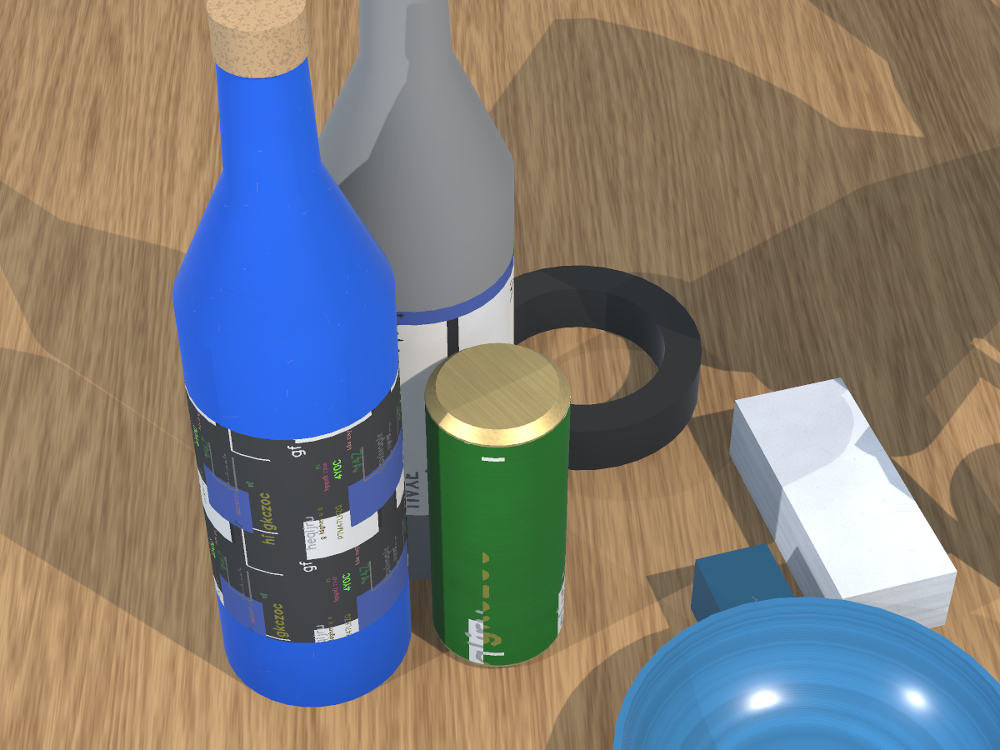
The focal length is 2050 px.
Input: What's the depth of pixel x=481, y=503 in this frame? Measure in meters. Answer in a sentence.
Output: From the viewpoint of this photo, pixel x=481, y=503 is 0.748 meters away.
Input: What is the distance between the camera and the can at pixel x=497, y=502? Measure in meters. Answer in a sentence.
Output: As far as I can tell, the can at pixel x=497, y=502 is 0.747 meters from the camera.
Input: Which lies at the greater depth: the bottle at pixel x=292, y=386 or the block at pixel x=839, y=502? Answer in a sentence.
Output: Between the bottle at pixel x=292, y=386 and the block at pixel x=839, y=502, the object deeper in the scene is the block.
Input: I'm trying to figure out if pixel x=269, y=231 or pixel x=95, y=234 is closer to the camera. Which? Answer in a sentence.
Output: Between pixel x=269, y=231 and pixel x=95, y=234, the one more in the foreground is pixel x=269, y=231.
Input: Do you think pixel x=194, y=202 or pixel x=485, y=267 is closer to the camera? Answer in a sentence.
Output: Between pixel x=194, y=202 and pixel x=485, y=267, the one that comes first in depth is pixel x=485, y=267.
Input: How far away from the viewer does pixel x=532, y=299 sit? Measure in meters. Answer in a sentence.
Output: In this image, the depth of pixel x=532, y=299 is roughly 0.942 meters.
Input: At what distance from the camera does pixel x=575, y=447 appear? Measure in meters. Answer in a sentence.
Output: The camera's distance to pixel x=575, y=447 comes out to 0.886 meters.
